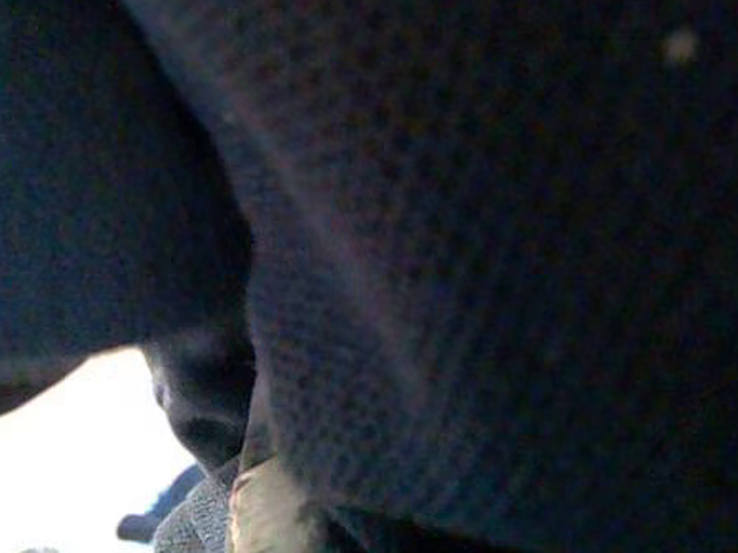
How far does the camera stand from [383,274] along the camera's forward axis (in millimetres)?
62

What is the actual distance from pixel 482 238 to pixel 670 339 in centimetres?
1.8

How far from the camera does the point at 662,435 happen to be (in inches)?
2.43

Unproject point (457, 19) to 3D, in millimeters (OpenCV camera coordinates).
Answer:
(7, -21, 54)

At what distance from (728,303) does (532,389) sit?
18 millimetres

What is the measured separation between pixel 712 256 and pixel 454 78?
0.086 ft

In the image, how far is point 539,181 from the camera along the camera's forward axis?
0.185 ft

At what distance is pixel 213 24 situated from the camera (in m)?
0.057

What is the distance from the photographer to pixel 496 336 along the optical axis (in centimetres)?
6.1

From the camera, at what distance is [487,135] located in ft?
0.184

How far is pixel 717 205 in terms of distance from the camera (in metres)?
0.056

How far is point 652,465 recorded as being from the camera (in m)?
0.063

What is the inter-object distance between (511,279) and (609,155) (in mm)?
13

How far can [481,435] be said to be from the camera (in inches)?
2.51

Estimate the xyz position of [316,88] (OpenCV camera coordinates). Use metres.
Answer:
(-0.005, -0.016, 0.057)

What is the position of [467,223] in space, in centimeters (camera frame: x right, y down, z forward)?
(0.8, -0.5, 5.8)

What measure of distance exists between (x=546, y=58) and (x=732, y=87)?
0.049ft
